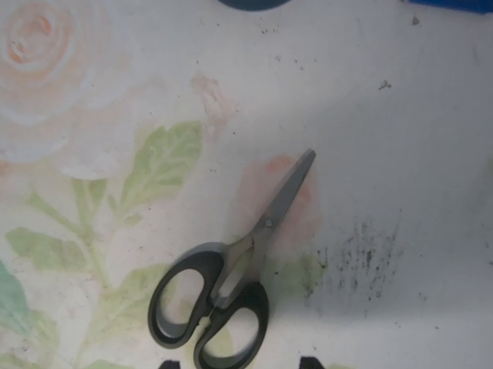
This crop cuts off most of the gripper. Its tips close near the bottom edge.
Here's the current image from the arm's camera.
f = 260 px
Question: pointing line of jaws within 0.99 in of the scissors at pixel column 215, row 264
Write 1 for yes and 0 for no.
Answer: 1

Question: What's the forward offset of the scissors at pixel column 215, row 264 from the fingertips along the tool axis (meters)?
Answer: Around 0.047 m forward.

